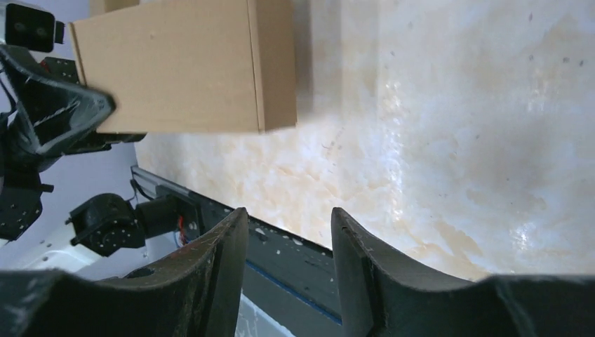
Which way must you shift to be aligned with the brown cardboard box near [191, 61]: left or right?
Left, as far as I can tell.
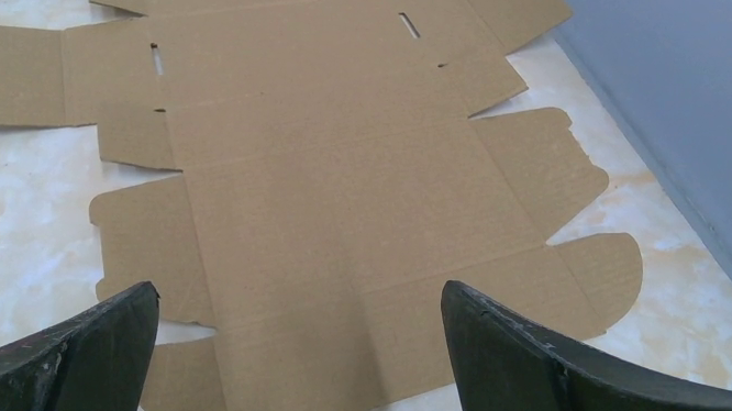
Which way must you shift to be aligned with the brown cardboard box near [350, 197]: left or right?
Right, as far as I can tell.
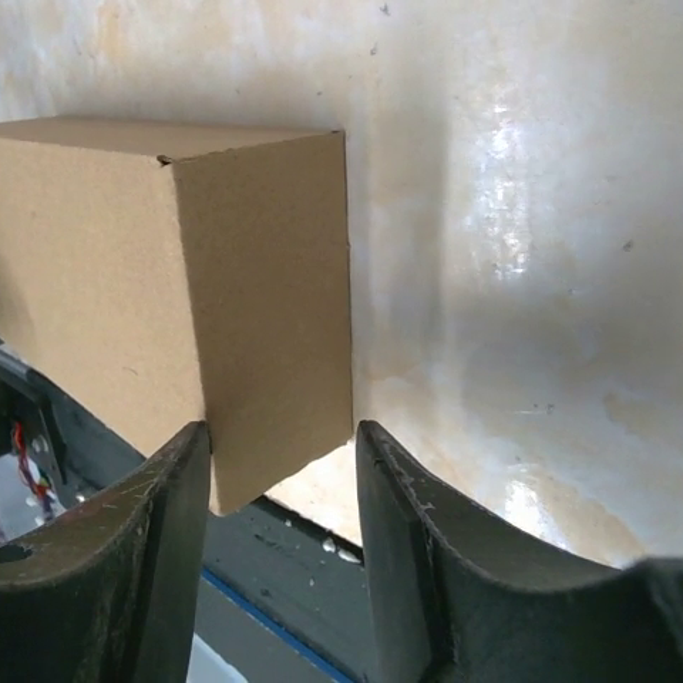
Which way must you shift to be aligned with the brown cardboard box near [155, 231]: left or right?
Left, as far as I can tell.
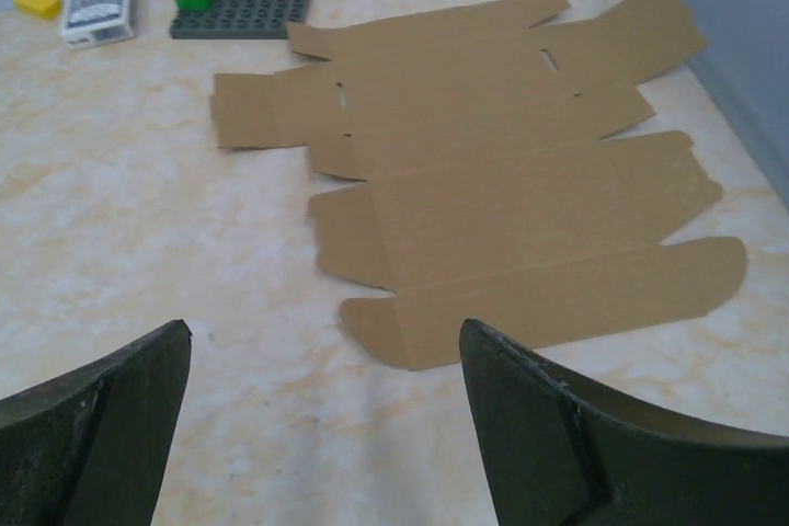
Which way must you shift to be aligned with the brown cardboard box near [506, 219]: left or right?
Right, as far as I can tell.
